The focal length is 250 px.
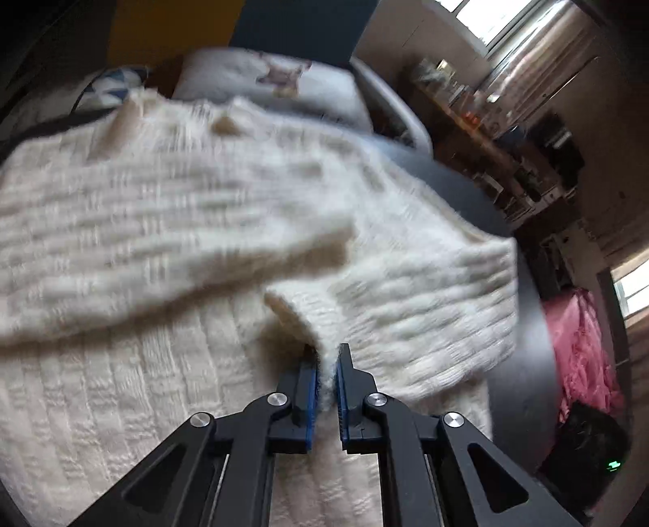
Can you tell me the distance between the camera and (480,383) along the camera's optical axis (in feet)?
0.578

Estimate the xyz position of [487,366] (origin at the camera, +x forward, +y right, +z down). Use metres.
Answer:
(0.165, 0.136, 0.071)

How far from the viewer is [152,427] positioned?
0.260 feet

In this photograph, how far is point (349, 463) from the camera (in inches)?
4.20

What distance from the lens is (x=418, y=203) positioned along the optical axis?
233mm

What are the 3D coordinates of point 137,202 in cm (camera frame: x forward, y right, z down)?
(11.3, -11.0, -4.7)

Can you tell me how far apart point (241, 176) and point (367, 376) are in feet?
0.474

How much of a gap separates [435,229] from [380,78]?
3.323 ft

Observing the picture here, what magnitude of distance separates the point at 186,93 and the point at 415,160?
0.459 metres

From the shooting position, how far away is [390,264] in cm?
16.9

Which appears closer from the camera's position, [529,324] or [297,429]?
[297,429]

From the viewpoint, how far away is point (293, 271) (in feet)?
0.478

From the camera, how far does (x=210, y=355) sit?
107 mm

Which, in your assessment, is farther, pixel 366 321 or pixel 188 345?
pixel 366 321

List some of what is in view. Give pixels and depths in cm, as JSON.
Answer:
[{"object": "cushion", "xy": [284, 81], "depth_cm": 41.1}, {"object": "cream knit sweater", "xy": [170, 405], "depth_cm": 8.8}]

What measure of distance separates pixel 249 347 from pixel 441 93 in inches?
44.31

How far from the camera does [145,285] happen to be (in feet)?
0.333
